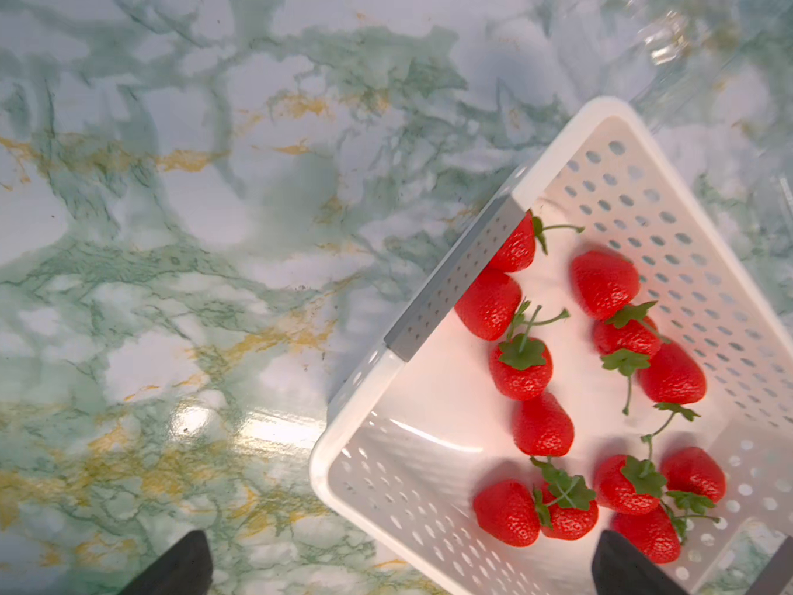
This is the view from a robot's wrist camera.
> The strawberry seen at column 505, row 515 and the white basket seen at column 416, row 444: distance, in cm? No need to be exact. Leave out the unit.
7
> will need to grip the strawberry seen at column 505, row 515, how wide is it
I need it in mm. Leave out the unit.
40
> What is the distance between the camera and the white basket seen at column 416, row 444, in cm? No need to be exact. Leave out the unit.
27
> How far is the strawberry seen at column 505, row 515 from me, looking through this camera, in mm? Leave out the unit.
263
